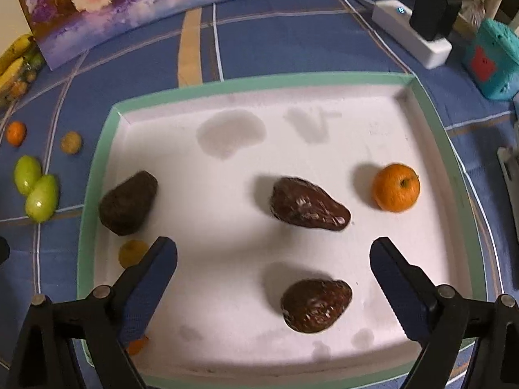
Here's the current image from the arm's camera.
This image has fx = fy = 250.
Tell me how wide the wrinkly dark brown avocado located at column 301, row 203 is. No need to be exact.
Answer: ~3 cm.
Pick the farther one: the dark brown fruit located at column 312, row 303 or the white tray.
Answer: The white tray.
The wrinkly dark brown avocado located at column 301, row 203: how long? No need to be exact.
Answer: ~5 cm.
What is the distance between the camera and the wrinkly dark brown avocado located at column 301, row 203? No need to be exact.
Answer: ~15 cm.
